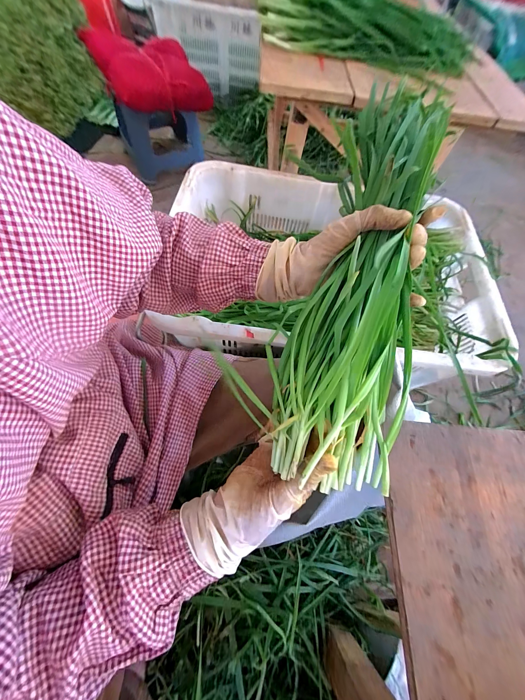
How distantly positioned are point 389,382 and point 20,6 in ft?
5.99

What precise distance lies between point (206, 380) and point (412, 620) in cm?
31.4

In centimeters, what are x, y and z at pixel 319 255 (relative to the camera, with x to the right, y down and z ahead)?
(5.6, -9.4, 24.7)

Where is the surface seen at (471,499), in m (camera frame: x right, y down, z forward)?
(0.209, 0.150, 0.250)

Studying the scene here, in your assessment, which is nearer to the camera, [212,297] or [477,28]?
[212,297]

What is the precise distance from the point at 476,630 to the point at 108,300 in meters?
0.43

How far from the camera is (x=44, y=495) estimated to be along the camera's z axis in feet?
0.73

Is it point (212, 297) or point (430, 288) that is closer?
point (212, 297)

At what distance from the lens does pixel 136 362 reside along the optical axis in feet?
1.18

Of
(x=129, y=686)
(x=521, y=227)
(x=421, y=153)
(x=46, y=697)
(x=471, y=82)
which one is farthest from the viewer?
(x=521, y=227)

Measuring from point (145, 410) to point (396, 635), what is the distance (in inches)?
20.98

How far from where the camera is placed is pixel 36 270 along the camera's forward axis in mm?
166

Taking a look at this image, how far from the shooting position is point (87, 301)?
0.660 feet

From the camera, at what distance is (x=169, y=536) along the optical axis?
213mm

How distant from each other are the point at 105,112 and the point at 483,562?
6.803 ft

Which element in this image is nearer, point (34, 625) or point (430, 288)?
point (34, 625)

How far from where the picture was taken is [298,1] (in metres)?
0.57

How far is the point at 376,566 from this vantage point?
53.4 cm

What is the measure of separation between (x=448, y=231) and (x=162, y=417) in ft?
2.36

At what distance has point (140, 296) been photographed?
28.8 cm

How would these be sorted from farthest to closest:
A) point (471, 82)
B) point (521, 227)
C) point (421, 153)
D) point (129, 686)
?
point (521, 227) → point (471, 82) → point (129, 686) → point (421, 153)

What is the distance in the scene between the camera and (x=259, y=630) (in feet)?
1.30

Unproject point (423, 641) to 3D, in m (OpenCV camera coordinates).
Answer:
(0.132, 0.238, 0.204)
